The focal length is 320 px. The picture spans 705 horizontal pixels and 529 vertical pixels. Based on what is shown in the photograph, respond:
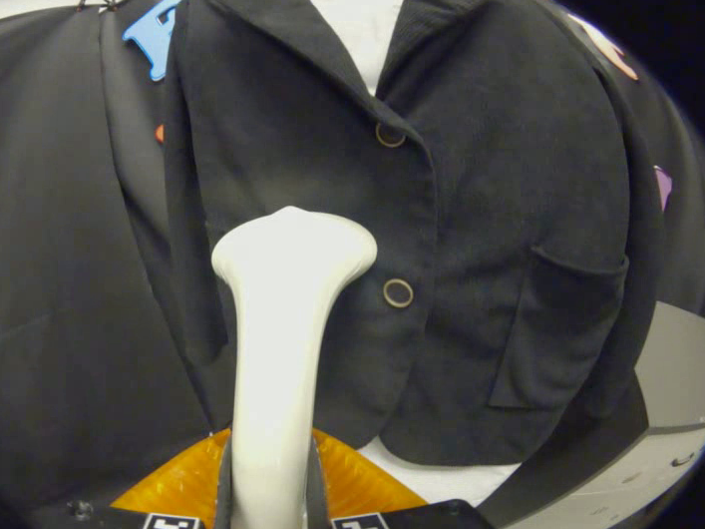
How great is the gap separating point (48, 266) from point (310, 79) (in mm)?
755

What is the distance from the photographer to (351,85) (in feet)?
0.575

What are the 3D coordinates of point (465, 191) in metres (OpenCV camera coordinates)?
(0.078, -0.057, 0.202)

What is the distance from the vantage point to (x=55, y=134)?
0.463 metres

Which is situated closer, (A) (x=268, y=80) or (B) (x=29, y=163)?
(A) (x=268, y=80)

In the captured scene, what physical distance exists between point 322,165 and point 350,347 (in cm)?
16.5

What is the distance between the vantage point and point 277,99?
0.671 ft

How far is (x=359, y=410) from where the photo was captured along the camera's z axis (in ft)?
0.889

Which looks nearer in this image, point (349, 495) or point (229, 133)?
point (349, 495)

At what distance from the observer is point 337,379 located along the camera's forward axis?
27.2 cm

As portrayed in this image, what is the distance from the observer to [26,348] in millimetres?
426

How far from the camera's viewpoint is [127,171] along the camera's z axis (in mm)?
671

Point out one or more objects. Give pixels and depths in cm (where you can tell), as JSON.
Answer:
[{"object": "patch pocket", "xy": [560, 330]}, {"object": "white shirt", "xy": [360, 2]}, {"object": "dark button-front jacket", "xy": [476, 221], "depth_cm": 20.7}, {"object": "white garment steamer", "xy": [279, 361], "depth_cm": 11.8}]

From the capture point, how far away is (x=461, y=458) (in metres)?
0.255

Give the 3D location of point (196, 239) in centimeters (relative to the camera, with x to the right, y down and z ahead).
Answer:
(-16.0, -3.4, 30.8)

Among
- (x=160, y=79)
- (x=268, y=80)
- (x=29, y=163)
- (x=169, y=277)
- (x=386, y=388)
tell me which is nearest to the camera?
(x=268, y=80)

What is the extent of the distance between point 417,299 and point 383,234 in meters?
0.059

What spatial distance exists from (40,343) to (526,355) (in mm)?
912
